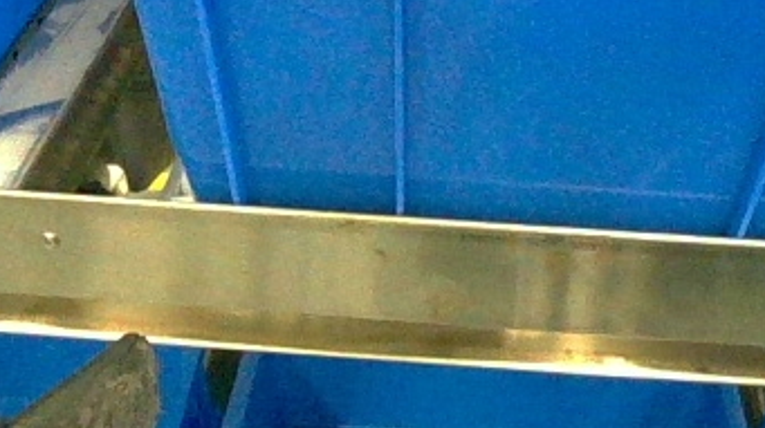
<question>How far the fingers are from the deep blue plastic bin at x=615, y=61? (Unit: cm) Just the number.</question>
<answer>22.7</answer>
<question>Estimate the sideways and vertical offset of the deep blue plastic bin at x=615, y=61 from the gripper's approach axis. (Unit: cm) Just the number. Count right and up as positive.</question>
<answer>[5.5, -5.3]</answer>
